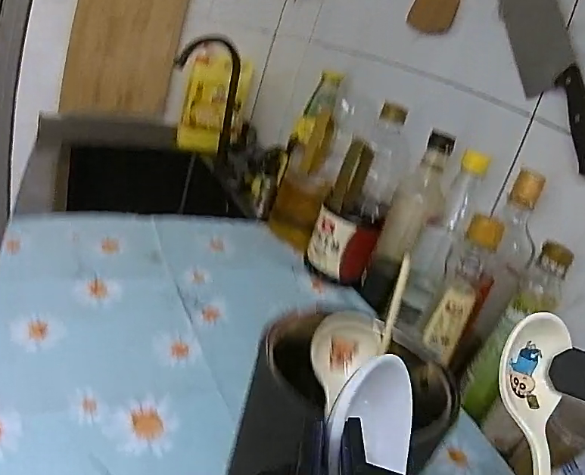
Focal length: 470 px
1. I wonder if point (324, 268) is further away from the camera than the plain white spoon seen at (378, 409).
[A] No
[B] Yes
B
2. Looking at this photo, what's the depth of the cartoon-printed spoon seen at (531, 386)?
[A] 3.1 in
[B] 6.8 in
B
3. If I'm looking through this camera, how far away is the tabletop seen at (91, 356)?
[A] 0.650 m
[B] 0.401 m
B
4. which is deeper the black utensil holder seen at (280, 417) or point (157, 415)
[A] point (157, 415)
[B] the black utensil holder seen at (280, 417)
A
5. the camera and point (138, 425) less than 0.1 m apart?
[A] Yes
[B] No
B
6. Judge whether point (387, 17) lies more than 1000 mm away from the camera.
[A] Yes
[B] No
B
